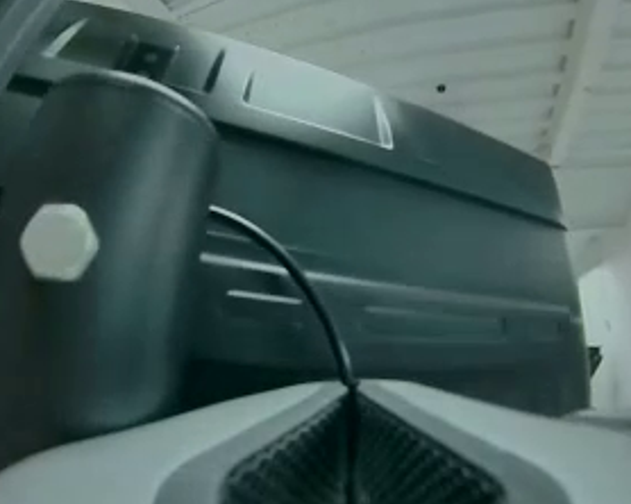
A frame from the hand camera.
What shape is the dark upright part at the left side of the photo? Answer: Roughly cylindrical
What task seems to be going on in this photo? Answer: The gripper seems to be near a large dark panel, but no clear task can be seen.
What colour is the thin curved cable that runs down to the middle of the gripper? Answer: Mostly black
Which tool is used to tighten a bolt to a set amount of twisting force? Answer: A torque wrench
Compared to the surface at 475,5, how much farther from the lens is the surface at 573,135 (centimeters)? Answer: 59.4 centimetres
